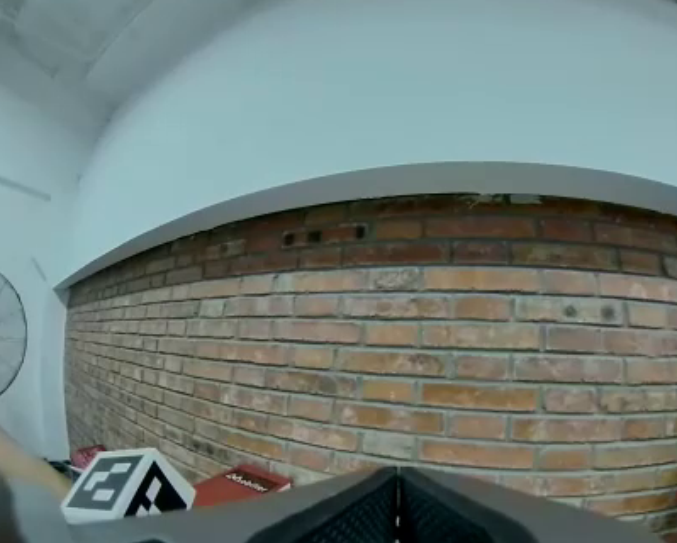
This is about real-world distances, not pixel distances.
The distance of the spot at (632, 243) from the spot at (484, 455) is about 21.1 in.
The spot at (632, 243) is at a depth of 12.6 in.
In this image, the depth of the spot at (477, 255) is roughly 18.1 in.
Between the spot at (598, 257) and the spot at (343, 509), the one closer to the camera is the spot at (343, 509).
